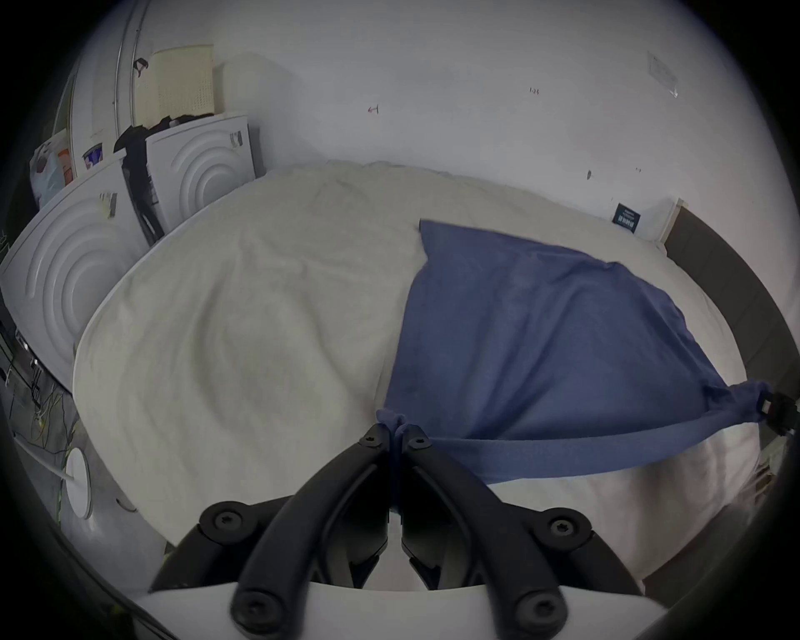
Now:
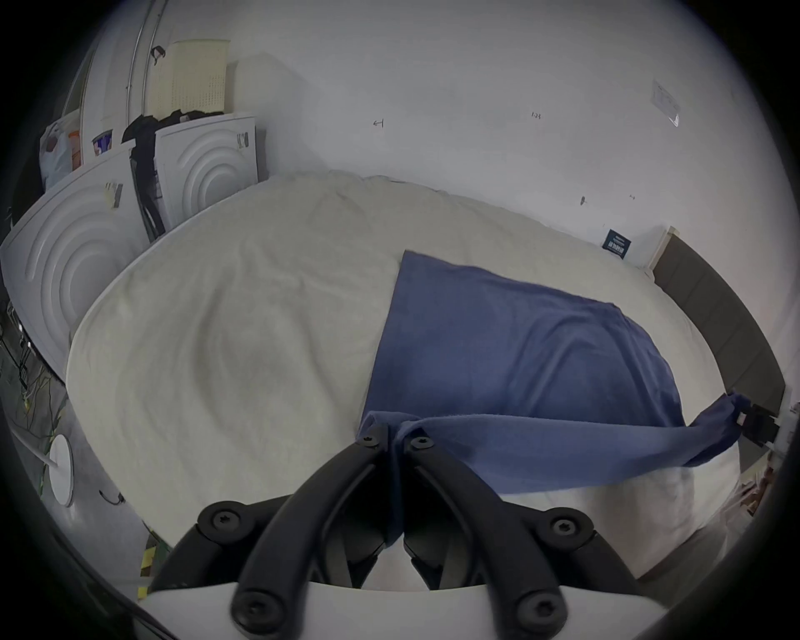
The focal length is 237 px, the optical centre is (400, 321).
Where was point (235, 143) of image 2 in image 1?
[229, 142]
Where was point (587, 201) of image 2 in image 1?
[593, 175]
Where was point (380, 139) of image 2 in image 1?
[376, 125]
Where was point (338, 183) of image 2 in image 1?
[338, 172]
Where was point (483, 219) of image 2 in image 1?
[489, 196]
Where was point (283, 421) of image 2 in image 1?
[291, 413]
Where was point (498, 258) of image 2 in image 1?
[510, 231]
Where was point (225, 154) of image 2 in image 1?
[219, 154]
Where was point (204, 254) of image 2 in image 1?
[204, 250]
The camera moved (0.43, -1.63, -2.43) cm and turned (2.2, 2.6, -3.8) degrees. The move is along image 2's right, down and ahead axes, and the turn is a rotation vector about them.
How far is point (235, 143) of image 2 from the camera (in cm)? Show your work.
Match in image 1: (229, 142)
Lens distortion: too large to triangulate
Estimated depth ≈ 67.9 cm
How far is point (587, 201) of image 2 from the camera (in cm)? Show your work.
Match in image 1: (593, 175)
Lens distortion: too large to triangulate
Estimated depth ≈ 78.9 cm
